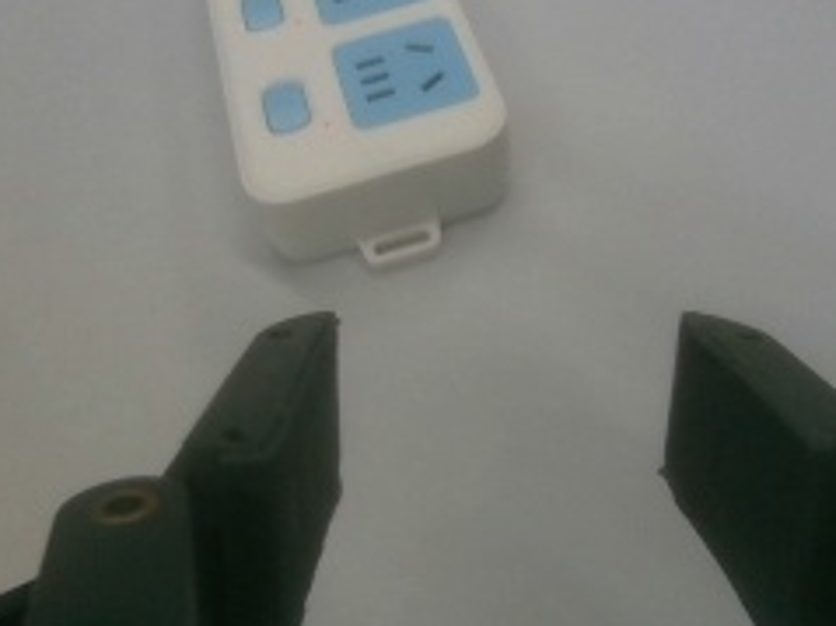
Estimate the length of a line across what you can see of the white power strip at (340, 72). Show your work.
Physical size ≈ 7.0 cm
Edges: (224, 95), (475, 47)
Size in the image = √((475 − 224)² + (95 − 47)²) = 256 px
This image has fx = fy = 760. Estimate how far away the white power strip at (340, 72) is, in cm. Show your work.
Distance = focal length × physical size ÷ size in the image = 760 × 7.0 ÷ 256 = 20.8 cm
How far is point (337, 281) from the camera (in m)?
0.21
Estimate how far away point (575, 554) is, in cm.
16.9
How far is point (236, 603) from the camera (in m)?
0.07
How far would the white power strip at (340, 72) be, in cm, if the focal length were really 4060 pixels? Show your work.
Distance = focal length × physical size ÷ size in the image = 4060 × 7.0 ÷ 256 = 111.0 cm
